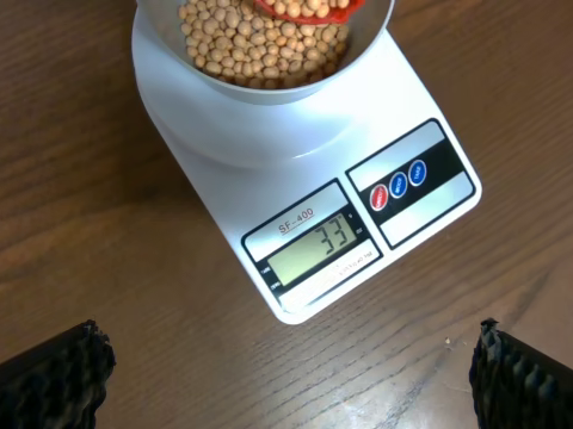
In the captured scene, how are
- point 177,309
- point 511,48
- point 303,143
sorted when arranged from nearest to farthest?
1. point 303,143
2. point 177,309
3. point 511,48

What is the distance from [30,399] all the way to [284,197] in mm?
165

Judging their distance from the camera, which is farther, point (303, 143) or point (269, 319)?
point (269, 319)

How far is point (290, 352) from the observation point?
236 mm

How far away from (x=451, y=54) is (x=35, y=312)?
31.4 cm

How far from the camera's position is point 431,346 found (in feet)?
0.790

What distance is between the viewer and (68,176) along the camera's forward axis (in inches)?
9.43

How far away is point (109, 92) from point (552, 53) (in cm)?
30.4

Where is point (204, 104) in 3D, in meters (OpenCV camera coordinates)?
(-0.043, -0.058, 0.205)

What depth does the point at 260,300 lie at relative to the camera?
0.238m

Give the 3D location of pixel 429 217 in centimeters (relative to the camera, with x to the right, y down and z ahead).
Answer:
(8.7, 0.2, 23.4)

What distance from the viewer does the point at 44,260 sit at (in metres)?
0.233

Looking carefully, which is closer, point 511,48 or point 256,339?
point 256,339

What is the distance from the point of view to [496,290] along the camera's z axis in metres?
0.247

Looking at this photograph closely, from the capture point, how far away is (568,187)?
258 millimetres

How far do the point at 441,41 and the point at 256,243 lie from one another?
18.9 cm

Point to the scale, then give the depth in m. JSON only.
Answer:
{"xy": [303, 156], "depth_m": 0.224}

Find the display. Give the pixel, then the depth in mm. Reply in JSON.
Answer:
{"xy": [315, 249], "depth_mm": 226}

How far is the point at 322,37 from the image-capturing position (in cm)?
20.3
